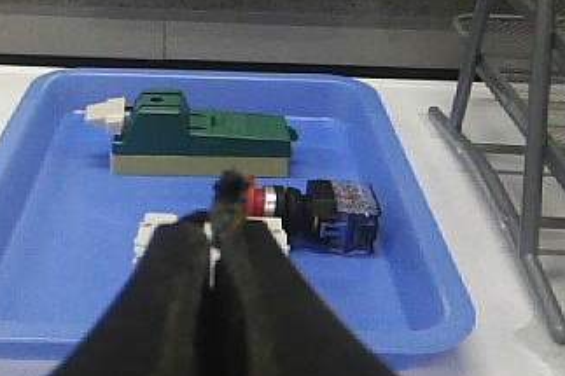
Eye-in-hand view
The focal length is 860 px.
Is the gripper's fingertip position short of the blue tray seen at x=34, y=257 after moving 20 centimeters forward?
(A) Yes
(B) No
A
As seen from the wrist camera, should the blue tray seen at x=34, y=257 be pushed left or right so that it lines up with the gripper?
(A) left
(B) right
B
